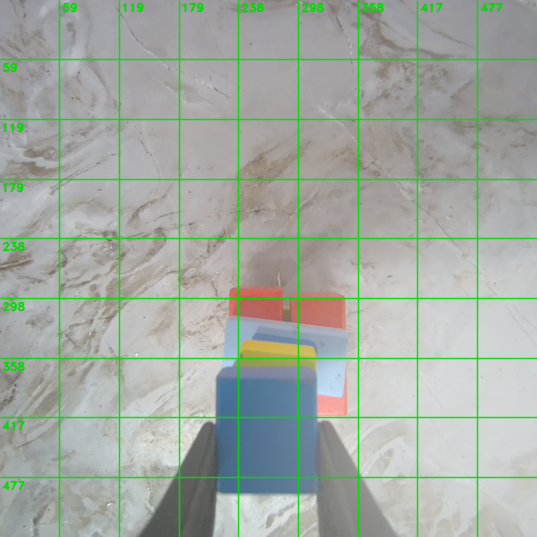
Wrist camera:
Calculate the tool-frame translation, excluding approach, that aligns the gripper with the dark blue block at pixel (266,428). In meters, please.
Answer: Right: 0.000 metres, up: 0.009 metres.
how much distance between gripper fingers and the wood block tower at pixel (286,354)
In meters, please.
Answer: 0.034 metres.
